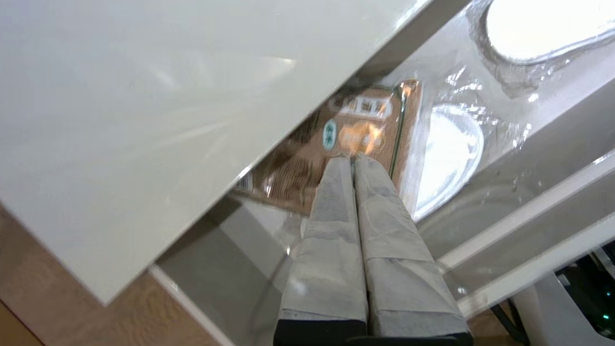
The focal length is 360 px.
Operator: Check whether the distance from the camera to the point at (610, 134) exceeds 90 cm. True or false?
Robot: False.
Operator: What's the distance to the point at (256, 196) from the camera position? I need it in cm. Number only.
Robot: 53.4
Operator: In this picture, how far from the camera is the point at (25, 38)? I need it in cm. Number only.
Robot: 37.5
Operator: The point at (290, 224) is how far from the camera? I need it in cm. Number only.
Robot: 56.3
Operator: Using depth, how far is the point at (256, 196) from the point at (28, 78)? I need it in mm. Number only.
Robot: 293
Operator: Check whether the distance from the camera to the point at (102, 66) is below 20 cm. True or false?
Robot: False.
